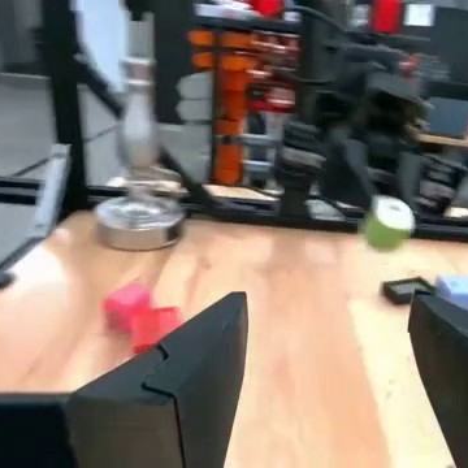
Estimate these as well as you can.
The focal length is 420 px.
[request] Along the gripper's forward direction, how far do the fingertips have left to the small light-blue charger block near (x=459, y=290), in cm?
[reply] Something like 35.3 cm.
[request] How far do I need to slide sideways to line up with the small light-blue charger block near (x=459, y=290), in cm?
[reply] About 19.7 cm right, I think.
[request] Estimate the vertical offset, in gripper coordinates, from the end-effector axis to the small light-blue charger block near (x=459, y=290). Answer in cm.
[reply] The gripper should go 18.3 cm down.
